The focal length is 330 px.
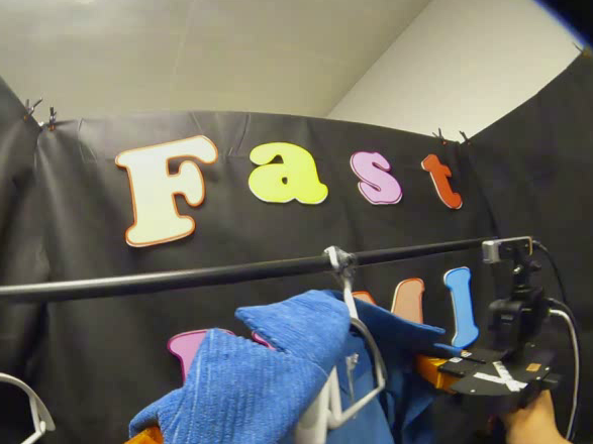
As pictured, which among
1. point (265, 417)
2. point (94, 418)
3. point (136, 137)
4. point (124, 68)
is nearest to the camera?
point (265, 417)

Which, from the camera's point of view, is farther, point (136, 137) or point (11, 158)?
point (136, 137)

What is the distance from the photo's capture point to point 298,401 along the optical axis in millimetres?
109

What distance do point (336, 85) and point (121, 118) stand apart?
5.723 ft

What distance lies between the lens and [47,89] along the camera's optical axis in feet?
4.23

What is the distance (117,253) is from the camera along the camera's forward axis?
614 mm

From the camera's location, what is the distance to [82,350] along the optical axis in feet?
1.61

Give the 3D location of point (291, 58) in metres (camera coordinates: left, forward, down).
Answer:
(-0.065, 1.792, -1.152)

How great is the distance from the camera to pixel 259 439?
0.286ft

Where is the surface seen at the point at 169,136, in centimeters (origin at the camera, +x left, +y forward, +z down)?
(32.6, 80.3, -27.3)

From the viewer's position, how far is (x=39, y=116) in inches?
27.04

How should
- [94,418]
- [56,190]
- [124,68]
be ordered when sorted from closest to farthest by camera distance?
[94,418] < [56,190] < [124,68]

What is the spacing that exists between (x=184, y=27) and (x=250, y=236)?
4.536 feet

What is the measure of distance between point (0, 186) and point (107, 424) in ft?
1.97

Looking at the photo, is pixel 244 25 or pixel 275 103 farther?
pixel 275 103

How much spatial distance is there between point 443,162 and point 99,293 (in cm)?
141.4

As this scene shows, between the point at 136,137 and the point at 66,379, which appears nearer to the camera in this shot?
the point at 66,379

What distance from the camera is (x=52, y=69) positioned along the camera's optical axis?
118.5 centimetres

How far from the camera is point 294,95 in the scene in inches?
83.84

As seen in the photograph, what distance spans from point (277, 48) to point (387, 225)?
1.40 m

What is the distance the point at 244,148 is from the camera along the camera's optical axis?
2.857 feet

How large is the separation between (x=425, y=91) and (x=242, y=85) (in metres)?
1.13

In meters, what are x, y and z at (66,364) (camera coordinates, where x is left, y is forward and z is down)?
(0.443, 0.460, 0.324)
